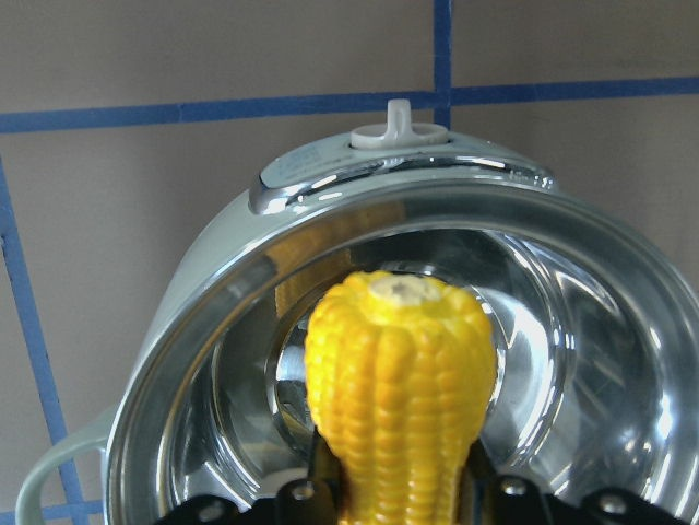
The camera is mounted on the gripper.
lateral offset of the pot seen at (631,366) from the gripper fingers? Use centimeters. About 11.1 centimeters to the right.
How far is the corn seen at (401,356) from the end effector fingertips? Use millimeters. My estimate: 54 millimeters.
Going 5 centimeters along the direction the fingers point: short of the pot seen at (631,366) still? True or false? true
